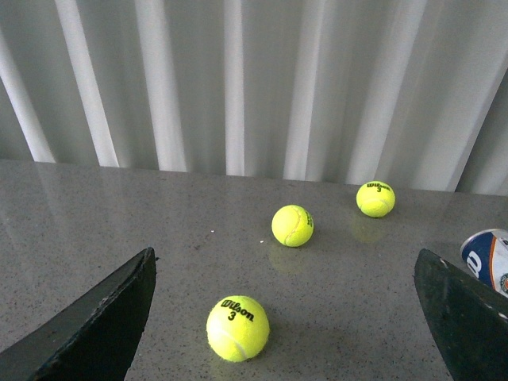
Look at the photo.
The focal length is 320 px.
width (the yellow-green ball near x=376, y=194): 6.8 cm.
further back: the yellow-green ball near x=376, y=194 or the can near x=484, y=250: The yellow-green ball.
